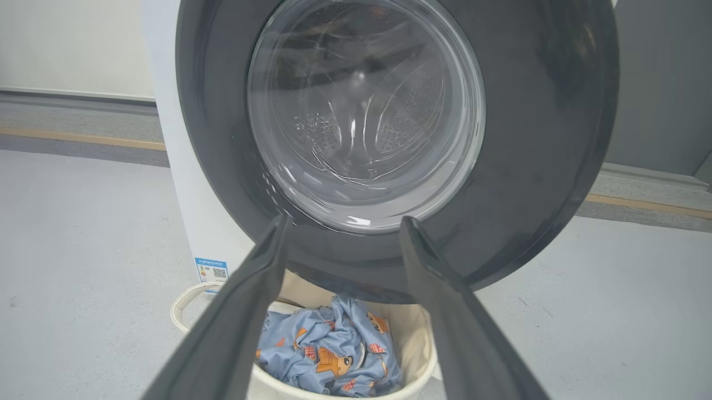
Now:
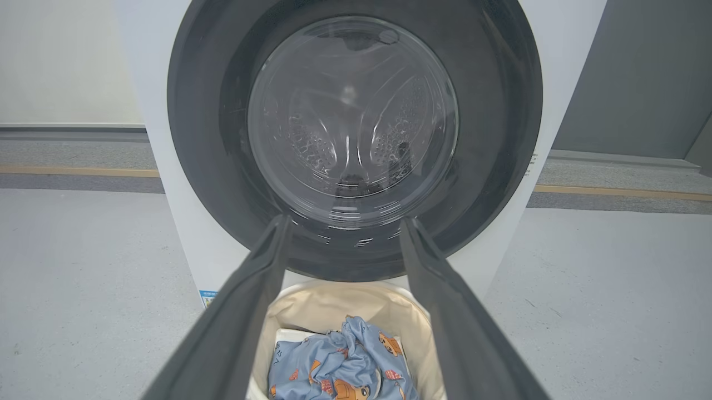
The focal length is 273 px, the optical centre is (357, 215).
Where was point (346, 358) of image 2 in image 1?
[332, 329]
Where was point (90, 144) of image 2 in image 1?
[100, 113]
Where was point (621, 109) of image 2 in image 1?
[632, 119]
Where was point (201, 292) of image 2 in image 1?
[197, 261]
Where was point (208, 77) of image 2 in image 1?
[218, 38]
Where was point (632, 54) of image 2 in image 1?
[649, 64]
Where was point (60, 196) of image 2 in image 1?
[67, 162]
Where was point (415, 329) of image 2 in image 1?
[404, 311]
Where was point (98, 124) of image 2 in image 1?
[109, 94]
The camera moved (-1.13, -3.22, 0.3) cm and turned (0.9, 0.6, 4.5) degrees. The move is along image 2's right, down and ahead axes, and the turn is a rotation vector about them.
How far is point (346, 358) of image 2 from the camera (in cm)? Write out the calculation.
Match in image 1: (332, 329)
Lens distortion: small
Without the rotation = (332, 329) rotated by (-0.9, -0.6, -4.5) degrees = (338, 336)
Disparity in y = 336 − 358 = -22 px
Pixels from centre = 336 − 215 = 121 px
Depth = (focal length × move down − pixels from centre × move ahead) / disparity = (273 × (-3.22) − 121 × 0.3) / (-22) = (-879.06 − 36.3) / (-22) = -915.36 / (-22) = 41.6 cm
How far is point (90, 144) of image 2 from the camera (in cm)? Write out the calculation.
Match in image 1: (100, 113)
Lens distortion: too large to triangulate
Estimated depth ≈ 129.4 cm
